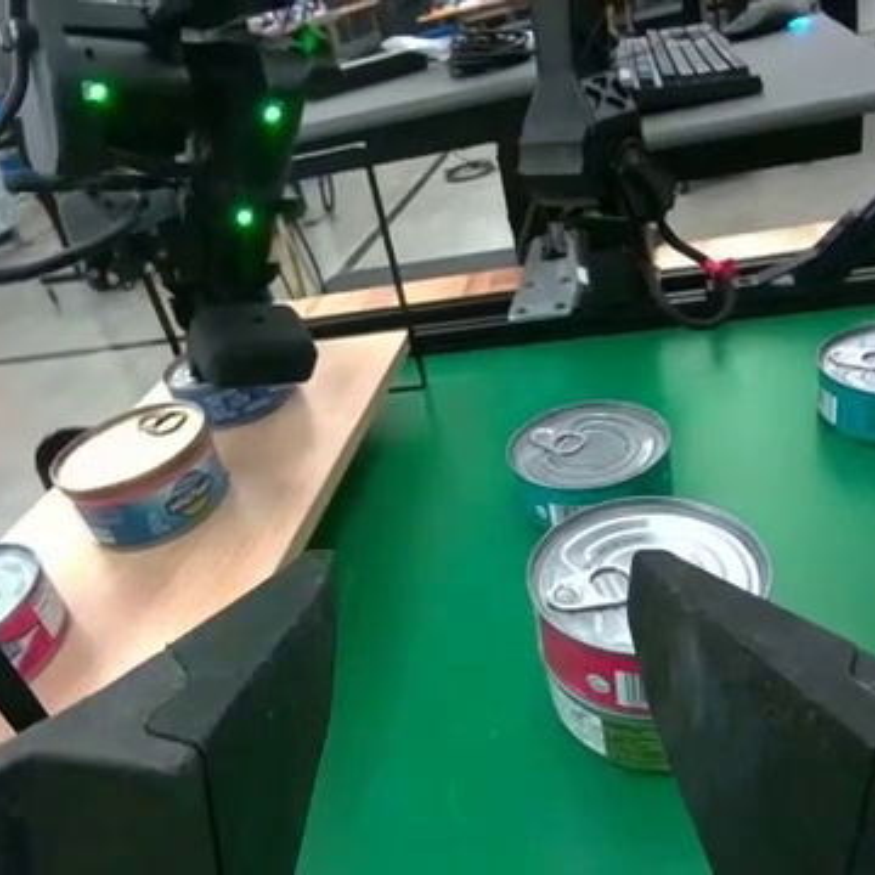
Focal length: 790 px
Input: need width of the tuna tin seen at [142, 475]
[cm] Just the number.
Output: 7.4
Input: From the camera, how far is the tuna tin seen at [142, 475]? [cm] Just the number.
Output: 39.0
